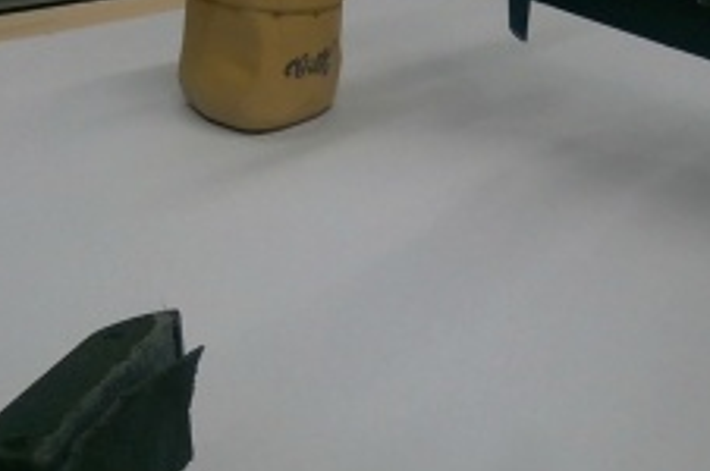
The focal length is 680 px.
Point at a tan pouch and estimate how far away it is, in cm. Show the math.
Position in the image: (262, 36)
Edge pixels: (182, 23), (339, 35)
Apparent span = √((339 − 182)² + (35 − 23)²) = 157 px
True span ≈ 7.6 cm
Depth = focal length × true span ÷ apparent span = 680 × 7.6 ÷ 157 = 32.9 cm
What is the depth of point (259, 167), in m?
0.320
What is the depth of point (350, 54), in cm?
44.6
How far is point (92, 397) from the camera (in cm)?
7.2
